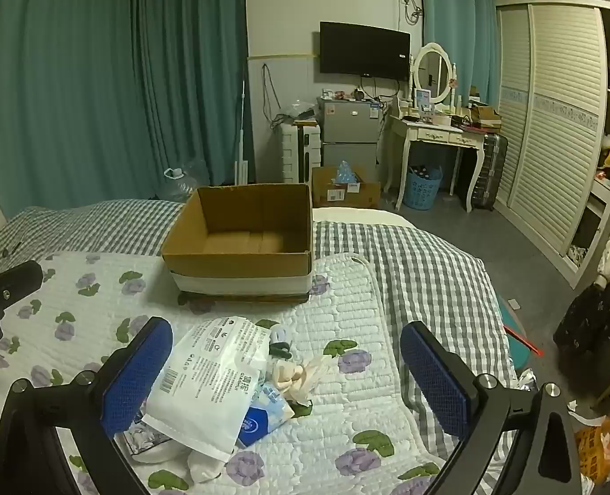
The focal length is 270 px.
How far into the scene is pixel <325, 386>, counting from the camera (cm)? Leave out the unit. 32.4
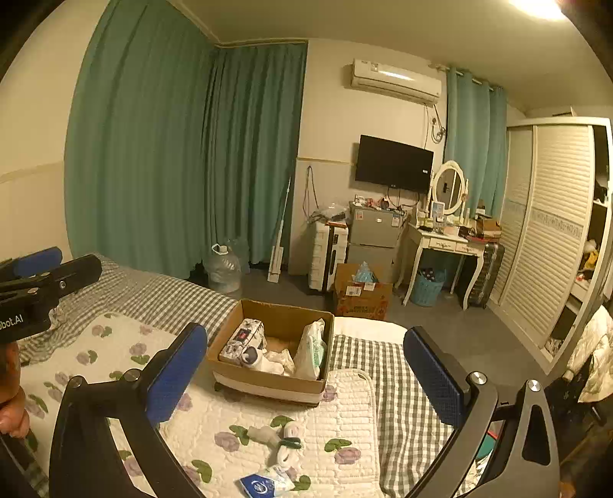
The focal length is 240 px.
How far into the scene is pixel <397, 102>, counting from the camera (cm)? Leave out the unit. 177.0
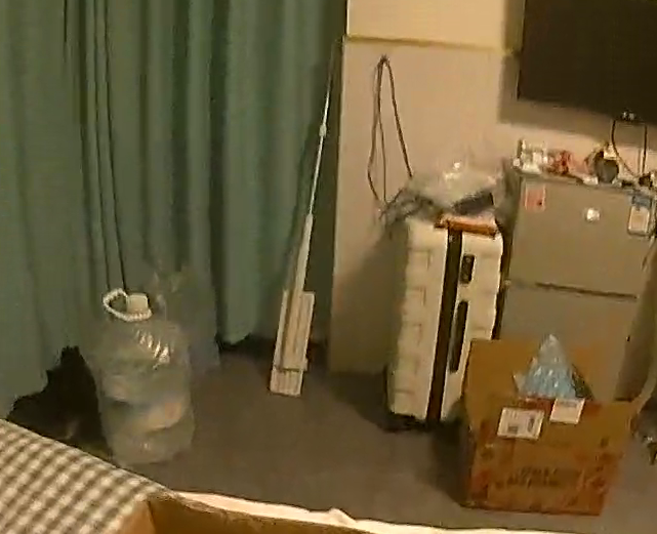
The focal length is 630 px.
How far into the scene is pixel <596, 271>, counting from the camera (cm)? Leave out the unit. 167.2
